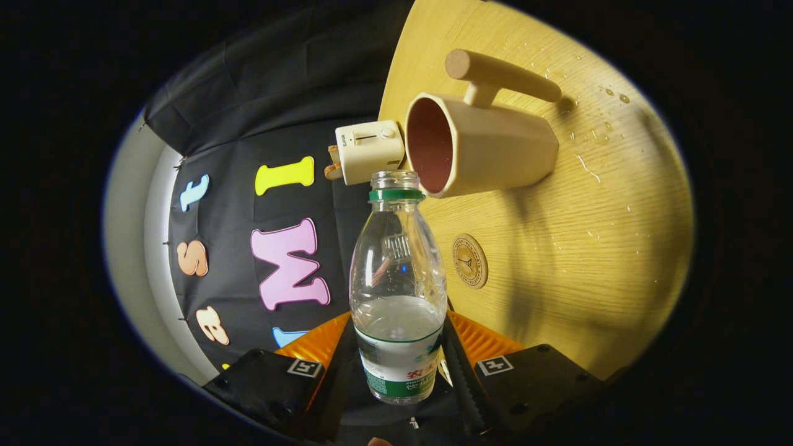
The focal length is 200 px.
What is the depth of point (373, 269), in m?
0.105
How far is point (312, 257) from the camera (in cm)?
66.0
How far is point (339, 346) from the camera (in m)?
0.092
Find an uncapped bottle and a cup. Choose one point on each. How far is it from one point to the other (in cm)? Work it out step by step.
Uncapped bottle: pixel (398, 292), depth ≈ 10.3 cm
Cup: pixel (477, 145), depth ≈ 11.0 cm
Offset across the image ≈ 10.9 cm
Depth offset = 11.0 - 10.3 = 0.7 cm
Distance = √(offset across the image² + depth offset²) = √(10.9² + 0.7²) = 10.9 cm
